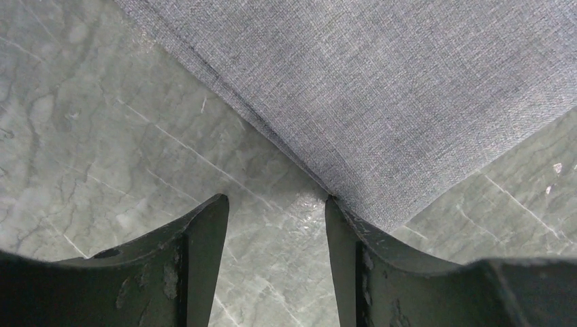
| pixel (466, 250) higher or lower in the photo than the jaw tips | lower |
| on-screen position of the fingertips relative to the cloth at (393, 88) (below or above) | below |
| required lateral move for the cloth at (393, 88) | right |
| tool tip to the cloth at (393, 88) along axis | 31 mm |
